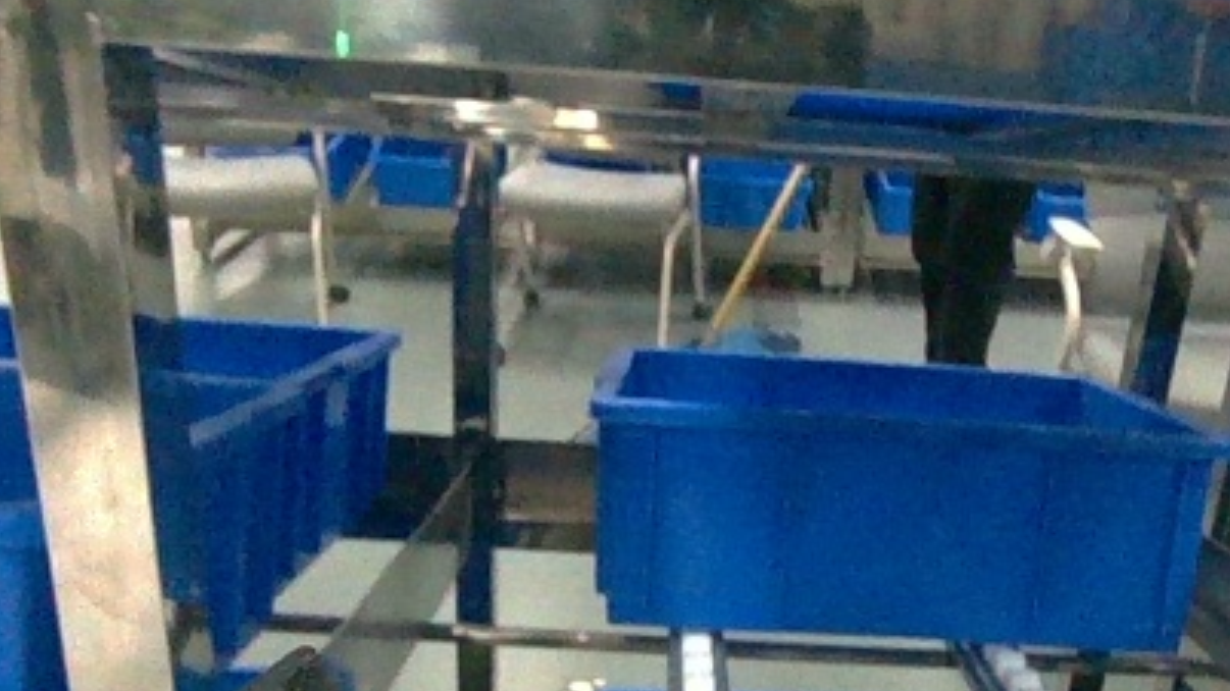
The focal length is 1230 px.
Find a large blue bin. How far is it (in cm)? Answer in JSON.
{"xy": [778, 490], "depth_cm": 86.8}
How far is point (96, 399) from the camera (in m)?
0.39
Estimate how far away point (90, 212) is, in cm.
37.1
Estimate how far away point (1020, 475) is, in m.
0.88
